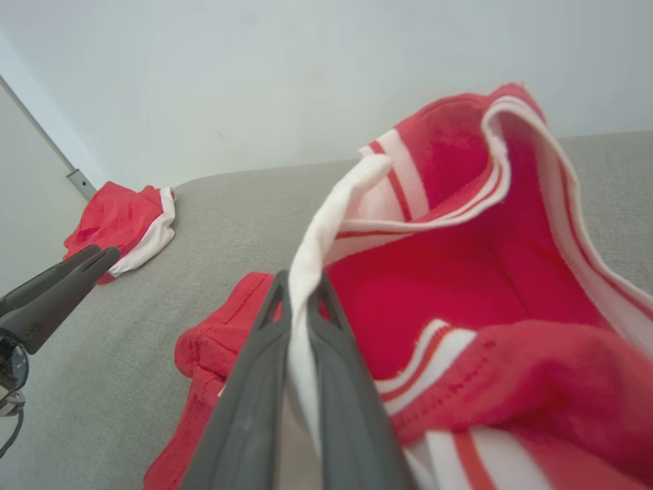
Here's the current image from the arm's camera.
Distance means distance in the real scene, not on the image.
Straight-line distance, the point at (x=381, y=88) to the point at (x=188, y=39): 14.6 inches.
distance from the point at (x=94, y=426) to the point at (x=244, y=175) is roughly 14.5 inches
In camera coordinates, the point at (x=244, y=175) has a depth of 20.1 inches.
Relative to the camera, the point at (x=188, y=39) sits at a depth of 23.2 inches.
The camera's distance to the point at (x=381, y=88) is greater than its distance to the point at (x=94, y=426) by 10.8 inches.
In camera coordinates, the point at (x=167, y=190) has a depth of 19.9 inches.
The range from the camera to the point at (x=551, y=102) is 17.2 inches.
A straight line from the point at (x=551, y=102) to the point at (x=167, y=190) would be 21.8 inches long.
